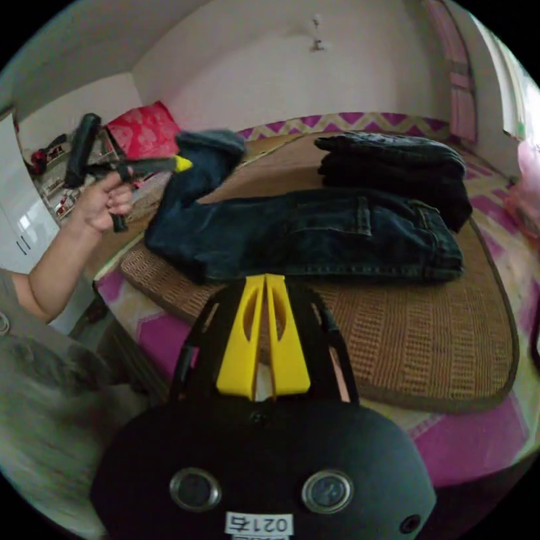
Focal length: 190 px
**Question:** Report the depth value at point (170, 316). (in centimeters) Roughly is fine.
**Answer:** 31

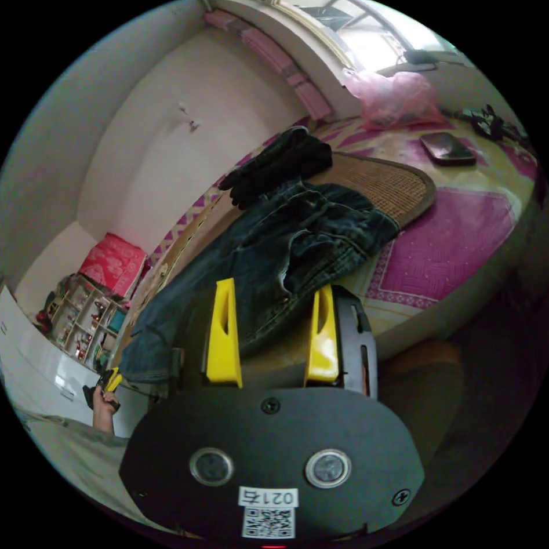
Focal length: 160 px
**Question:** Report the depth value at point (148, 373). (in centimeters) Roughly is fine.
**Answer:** 35

